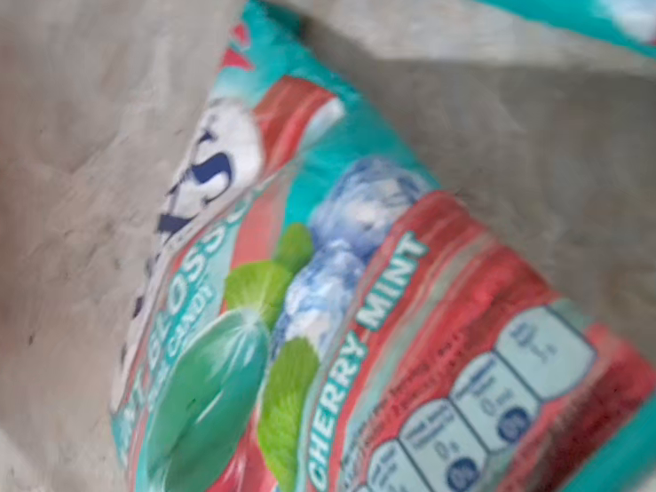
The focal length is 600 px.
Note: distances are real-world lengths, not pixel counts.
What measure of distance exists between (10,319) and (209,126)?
0.199 meters

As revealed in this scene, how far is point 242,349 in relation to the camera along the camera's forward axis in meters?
0.116

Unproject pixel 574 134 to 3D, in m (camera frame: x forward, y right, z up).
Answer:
(0.119, 0.048, 0.019)

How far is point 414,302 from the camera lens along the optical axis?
0.287 feet

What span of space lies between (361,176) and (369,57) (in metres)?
0.050

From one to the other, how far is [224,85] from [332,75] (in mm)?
32

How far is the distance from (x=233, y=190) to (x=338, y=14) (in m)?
0.051

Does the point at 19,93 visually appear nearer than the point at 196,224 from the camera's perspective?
No

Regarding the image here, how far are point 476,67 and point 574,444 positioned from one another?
3.38 inches

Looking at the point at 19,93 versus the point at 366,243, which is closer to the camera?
the point at 366,243

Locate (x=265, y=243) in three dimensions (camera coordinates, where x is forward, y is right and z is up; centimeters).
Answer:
(12.1, -1.3, 0.0)

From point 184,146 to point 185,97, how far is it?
1.5cm

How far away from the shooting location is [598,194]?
0.116 m

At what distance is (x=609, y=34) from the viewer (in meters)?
0.096

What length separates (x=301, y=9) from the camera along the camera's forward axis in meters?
0.163

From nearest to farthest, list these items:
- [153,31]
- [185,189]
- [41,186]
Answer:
1. [185,189]
2. [153,31]
3. [41,186]

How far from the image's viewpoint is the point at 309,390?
0.314 feet

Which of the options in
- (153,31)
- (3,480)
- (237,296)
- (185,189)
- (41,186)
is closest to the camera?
(237,296)

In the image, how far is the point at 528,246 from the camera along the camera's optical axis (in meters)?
0.126

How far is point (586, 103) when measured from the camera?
117 millimetres

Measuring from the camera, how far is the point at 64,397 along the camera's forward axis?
0.867 feet

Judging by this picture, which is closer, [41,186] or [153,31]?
[153,31]

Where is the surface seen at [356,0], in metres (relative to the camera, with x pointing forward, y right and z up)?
(0.151, 0.007, 0.055)
